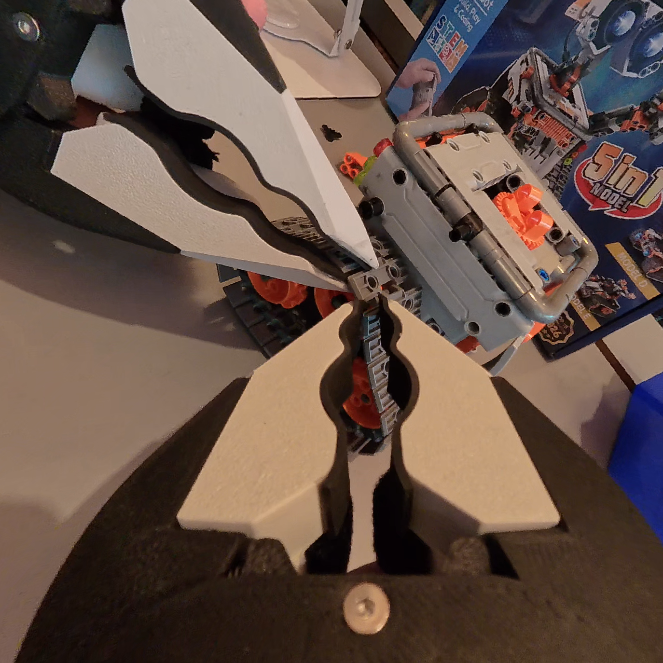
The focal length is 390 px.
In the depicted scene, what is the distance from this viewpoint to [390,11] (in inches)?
22.60

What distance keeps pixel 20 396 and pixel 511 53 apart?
38.4 cm

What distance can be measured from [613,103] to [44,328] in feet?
1.162

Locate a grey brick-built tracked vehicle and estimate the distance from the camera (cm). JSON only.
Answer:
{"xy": [459, 238], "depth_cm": 14.0}

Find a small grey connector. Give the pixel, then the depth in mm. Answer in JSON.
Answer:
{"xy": [371, 281], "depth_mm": 152}

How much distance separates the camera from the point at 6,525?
141mm

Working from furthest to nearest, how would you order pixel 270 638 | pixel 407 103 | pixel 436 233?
pixel 407 103 > pixel 436 233 > pixel 270 638

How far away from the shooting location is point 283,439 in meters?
0.079

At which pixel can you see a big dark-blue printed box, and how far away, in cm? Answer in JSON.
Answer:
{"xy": [659, 103], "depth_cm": 22.9}

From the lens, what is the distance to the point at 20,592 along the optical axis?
133 millimetres

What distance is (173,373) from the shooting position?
188 millimetres

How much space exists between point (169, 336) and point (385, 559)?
147 millimetres

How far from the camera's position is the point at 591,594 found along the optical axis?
50 millimetres

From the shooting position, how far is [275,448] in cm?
7.7

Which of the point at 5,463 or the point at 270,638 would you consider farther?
the point at 5,463

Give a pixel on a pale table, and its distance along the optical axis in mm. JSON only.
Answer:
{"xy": [8, 379], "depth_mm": 163}

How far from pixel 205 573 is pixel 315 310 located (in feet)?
0.459

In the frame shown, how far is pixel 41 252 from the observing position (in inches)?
7.60

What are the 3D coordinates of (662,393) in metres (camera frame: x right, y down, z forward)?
(0.280, 0.052, 0.297)

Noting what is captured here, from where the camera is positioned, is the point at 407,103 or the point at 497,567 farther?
the point at 407,103

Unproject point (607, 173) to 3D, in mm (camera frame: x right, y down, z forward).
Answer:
(195, -110, 256)
